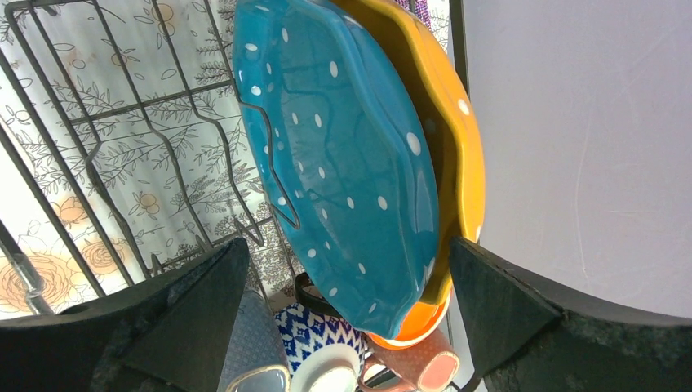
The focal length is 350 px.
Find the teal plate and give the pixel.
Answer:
(342, 148)

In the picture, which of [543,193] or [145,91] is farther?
[543,193]

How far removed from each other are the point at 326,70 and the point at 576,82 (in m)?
0.243

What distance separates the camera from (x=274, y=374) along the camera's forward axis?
221mm

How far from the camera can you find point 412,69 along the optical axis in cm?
13.2

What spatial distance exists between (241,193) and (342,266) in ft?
0.369

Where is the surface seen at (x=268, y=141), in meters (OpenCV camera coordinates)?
(-0.061, -0.043, 0.263)

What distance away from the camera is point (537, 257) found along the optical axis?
36.0cm

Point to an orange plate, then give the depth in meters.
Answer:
(459,148), 0.131 meters

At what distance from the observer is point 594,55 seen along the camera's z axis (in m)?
0.276

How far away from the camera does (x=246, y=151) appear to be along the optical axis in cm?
28.5

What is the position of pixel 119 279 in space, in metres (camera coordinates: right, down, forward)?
(-0.174, 0.060, 0.265)

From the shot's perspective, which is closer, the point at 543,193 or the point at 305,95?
the point at 305,95

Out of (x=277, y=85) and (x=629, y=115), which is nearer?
(x=277, y=85)

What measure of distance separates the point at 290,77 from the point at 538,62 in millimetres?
238

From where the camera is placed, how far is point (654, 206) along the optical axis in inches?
10.36

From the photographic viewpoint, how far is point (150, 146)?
251mm

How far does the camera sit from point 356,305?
222 millimetres

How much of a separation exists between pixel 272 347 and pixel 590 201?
28.6 centimetres
